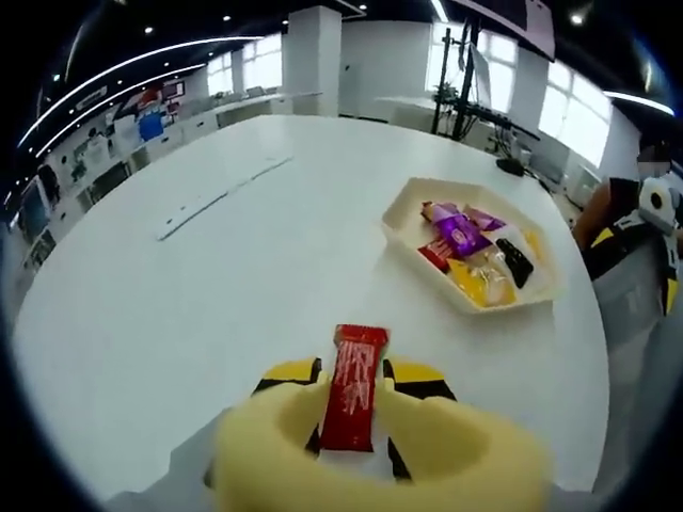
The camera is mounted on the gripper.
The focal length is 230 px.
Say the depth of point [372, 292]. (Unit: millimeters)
179 millimeters

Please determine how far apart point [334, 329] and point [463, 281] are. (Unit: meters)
0.104 meters

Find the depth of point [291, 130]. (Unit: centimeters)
56.4 centimeters

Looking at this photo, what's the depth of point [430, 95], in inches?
125.2 inches

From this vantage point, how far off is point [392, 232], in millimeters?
183 millimeters

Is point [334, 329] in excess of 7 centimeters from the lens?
yes

